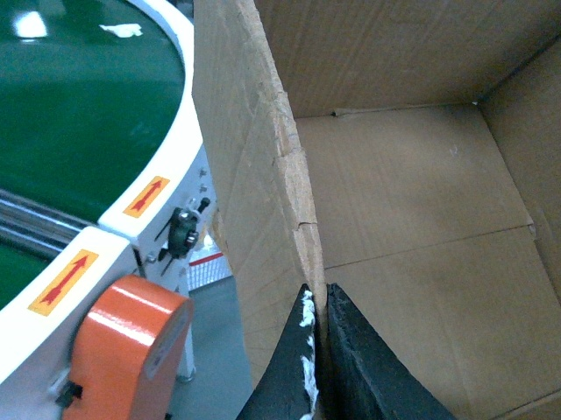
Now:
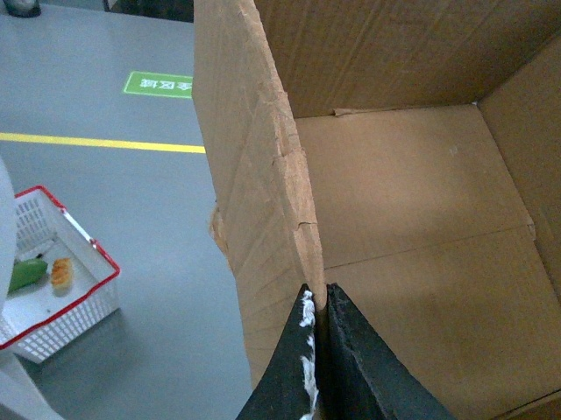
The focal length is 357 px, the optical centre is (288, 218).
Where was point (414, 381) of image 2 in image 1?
on the gripper
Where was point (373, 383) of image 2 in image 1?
on the gripper
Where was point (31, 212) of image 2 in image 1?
hidden
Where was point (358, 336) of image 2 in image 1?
on the gripper
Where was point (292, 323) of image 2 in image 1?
on the gripper
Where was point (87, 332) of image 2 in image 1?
[200, 288]
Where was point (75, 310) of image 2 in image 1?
[202, 265]
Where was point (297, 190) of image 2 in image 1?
moved
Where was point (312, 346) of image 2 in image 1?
on the gripper
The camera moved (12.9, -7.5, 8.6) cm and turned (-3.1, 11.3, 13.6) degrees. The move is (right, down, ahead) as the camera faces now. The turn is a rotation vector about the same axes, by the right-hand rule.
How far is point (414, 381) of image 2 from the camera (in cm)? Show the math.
Match in image 1: it moves with the camera, so can't triangulate
Estimated depth ~ 6.5 cm
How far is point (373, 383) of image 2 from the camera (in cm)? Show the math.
Match in image 1: it moves with the camera, so can't triangulate
Estimated depth ~ 6.4 cm
